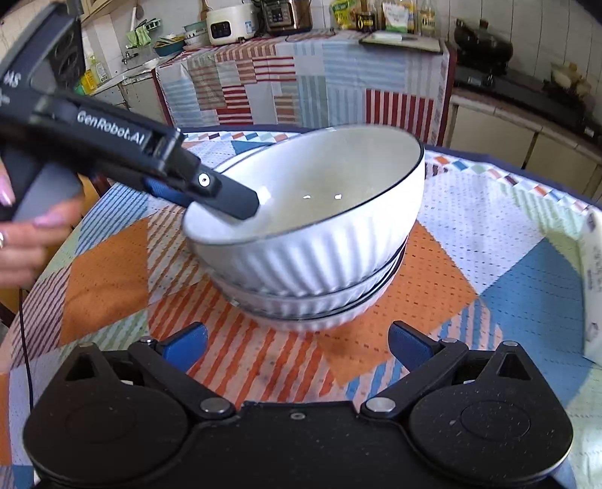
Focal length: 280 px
(1) Let me check the distance from the surface at <150, 312> to the surface at <193, 41>. Reply in plain English.
Solution: Close to 158.8 cm.
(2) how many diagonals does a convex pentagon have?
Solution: A convex pentagon has five diagonals.
(3) What's the camera depth reading for the surface at <395, 348>? Reply in plain English.
Solution: The camera is 12.3 cm from the surface at <395, 348>.
(4) Please compute the straight-line distance between the patchwork tablecloth at <432, 285> and the surface at <310, 152>. Reply in plain English.
Solution: roughly 13.6 cm
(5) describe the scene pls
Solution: A stack of white bowls with dark rims sits on a table with a colorful patchwork cover, and a second gripper held by a person's hand is reaching in from the left to the top bowl. The black gripper carrying the camera is at the bottom of the frame. Behind is a kitchen with appliances on a covered surface, a stove with cookware and a tiled wall.
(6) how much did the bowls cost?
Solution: Can't tell from the photo
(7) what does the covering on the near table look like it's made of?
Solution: Fabric, probably cotton or similar
